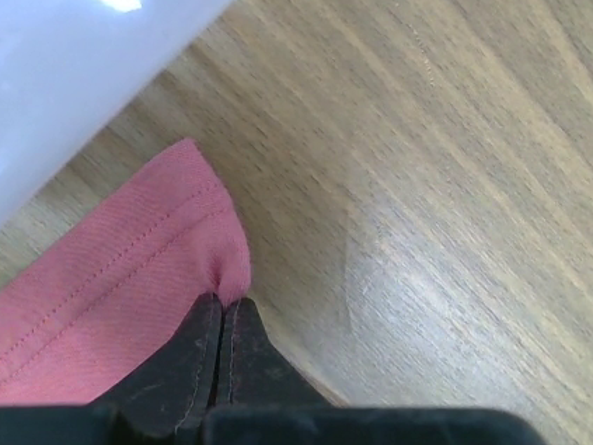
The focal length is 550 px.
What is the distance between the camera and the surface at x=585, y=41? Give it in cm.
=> 14.3 centimeters.
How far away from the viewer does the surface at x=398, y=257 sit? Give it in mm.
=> 150 millimeters.
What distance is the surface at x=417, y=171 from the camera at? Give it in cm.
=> 14.6 centimeters.
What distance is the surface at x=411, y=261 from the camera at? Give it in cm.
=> 15.0 centimeters.
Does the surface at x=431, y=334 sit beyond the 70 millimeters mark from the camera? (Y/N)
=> Y.
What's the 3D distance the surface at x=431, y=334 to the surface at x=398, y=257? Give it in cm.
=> 2.5 centimeters.
